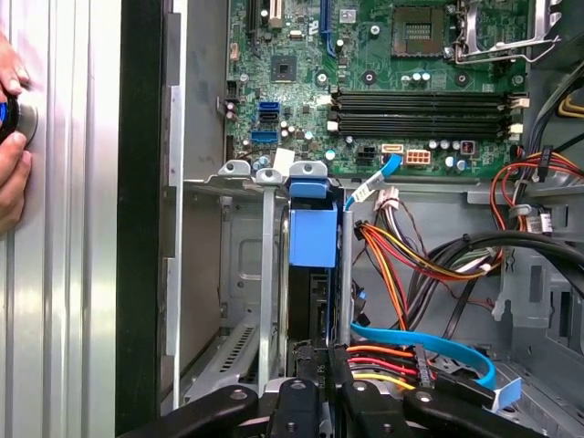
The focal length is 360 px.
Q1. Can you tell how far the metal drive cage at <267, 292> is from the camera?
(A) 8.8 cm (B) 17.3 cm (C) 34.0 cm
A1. (B)

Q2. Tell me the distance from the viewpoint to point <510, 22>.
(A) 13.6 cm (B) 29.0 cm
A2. (B)

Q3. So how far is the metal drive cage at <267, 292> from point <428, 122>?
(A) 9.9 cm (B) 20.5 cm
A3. (B)

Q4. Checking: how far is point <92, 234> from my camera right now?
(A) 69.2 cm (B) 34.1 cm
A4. (B)

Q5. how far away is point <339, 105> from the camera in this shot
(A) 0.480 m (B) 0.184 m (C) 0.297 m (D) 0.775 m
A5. (C)

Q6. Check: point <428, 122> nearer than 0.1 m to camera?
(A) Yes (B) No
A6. (B)

